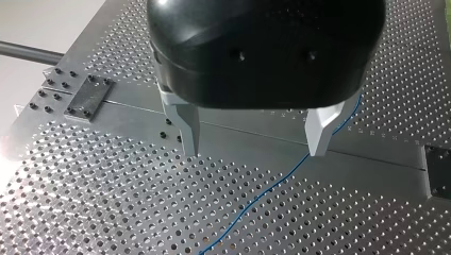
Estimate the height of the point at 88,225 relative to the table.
0 millimeters
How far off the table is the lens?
465 millimeters
